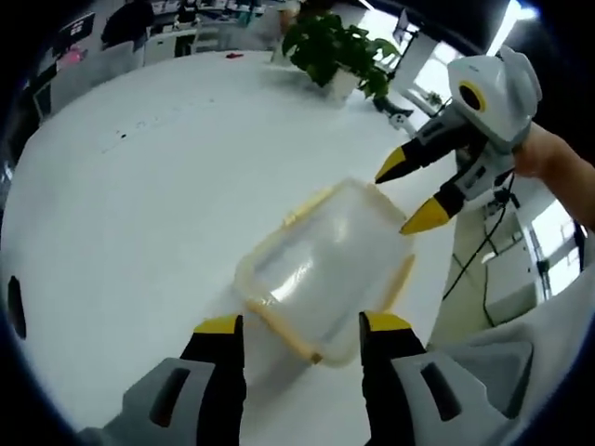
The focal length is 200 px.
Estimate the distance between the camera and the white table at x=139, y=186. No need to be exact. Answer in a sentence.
It's about 8 inches away.

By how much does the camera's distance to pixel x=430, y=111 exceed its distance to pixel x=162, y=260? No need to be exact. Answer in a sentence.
Pixel x=430, y=111 is farther by 89 inches.

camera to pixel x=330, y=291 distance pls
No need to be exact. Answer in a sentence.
It's 8 inches away.

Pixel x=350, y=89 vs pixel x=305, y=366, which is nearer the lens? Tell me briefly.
Going with pixel x=305, y=366.

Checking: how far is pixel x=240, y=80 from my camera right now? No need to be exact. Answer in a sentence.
It's roughly 17 inches from the lens.

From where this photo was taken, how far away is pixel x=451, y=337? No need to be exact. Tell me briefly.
About 45 inches.

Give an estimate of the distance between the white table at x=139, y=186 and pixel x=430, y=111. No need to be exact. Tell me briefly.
About 150 inches, straight-line.

